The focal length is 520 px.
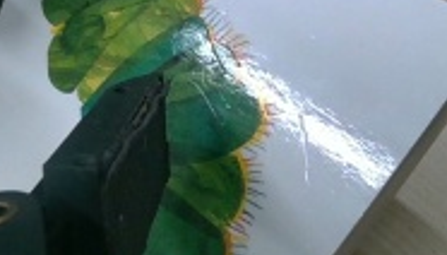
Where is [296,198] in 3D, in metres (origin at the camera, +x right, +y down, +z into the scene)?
(0.012, 0.012, 0.088)

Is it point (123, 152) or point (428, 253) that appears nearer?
point (123, 152)

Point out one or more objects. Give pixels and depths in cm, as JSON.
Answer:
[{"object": "book", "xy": [239, 63], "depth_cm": 9.7}]

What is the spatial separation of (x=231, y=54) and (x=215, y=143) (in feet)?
0.056

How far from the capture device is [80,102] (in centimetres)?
11.3

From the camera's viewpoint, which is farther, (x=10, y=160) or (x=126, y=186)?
(x=10, y=160)

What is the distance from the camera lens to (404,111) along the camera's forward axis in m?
0.084

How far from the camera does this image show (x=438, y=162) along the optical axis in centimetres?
14.8

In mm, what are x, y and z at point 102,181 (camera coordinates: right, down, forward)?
(-15, 7, 67)

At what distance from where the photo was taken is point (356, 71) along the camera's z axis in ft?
0.291

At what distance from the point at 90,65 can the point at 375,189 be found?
6.6cm

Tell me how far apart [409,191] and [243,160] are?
0.074 m

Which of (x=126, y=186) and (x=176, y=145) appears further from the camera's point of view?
(x=176, y=145)

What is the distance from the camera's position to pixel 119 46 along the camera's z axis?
12.2 cm

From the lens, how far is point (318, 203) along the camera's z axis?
8.7 cm

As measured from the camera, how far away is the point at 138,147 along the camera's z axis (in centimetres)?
7.8

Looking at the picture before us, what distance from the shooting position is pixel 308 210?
8.7 cm
